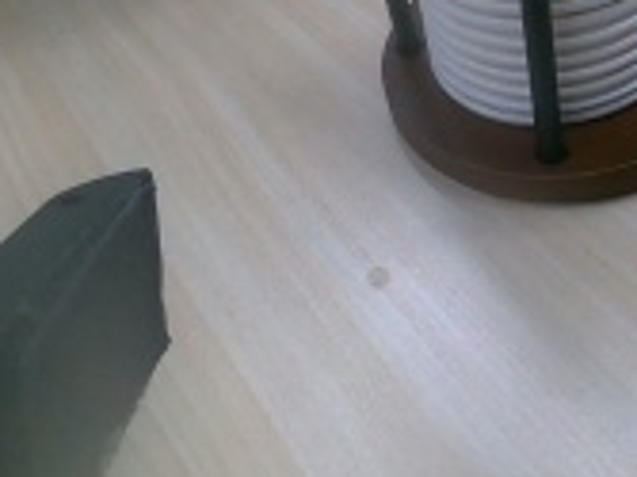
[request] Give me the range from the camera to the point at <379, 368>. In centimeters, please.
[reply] The point at <379, 368> has a depth from the camera of 20.3cm.
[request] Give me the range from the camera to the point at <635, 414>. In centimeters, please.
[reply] The point at <635, 414> has a depth from the camera of 17.8cm.
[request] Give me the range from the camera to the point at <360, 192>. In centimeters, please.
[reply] The point at <360, 192> has a depth from the camera of 23.7cm.
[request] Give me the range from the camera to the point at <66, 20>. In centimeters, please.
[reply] The point at <66, 20> has a depth from the camera of 33.2cm.
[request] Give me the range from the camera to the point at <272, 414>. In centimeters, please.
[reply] The point at <272, 414> has a depth from the camera of 20.4cm.
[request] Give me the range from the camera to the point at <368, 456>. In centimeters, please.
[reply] The point at <368, 456> has a depth from the camera of 19.0cm.
